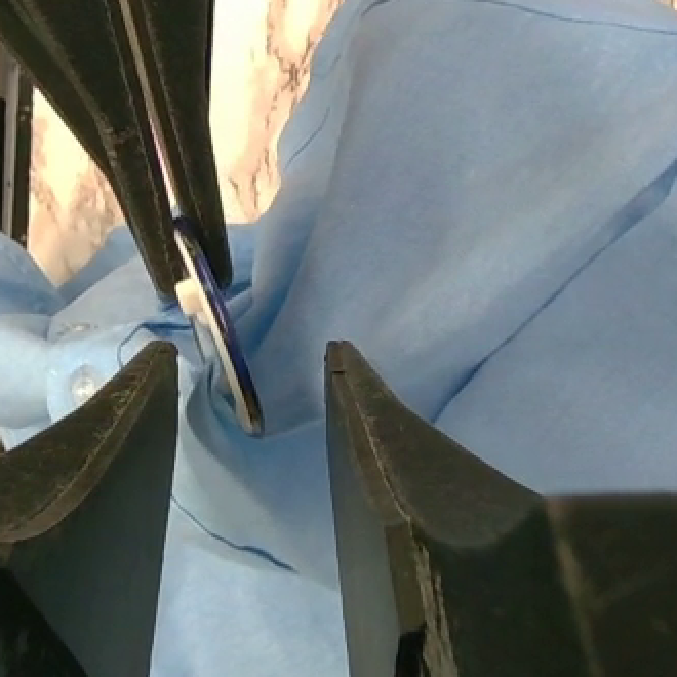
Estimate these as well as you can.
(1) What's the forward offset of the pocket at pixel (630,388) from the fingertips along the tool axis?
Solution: 13 mm.
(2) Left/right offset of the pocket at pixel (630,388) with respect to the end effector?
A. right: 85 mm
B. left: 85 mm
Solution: A
